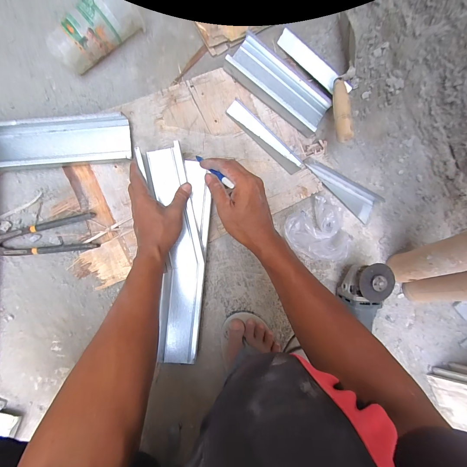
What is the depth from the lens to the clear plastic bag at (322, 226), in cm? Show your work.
Edge pixels: (284, 237), (350, 237)
Real size across the view ≈ 13.0 cm
Apparent size = 350 - 284 = 66 px
Focal length ≈ 250 px
Depth = focal length · real size / apparent size = 250 · 13.0 / 66 = 49.2 cm
